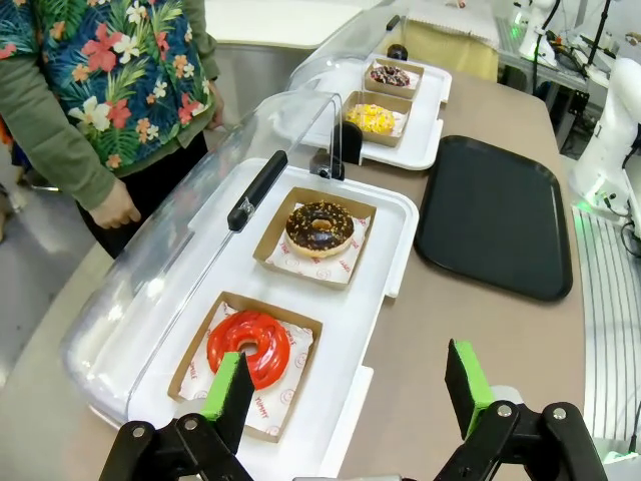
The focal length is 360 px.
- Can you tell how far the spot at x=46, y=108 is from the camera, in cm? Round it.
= 42
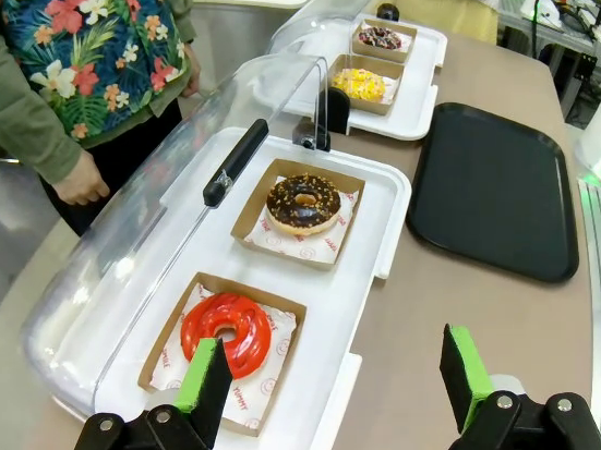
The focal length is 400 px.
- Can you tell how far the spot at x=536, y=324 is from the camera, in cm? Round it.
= 42
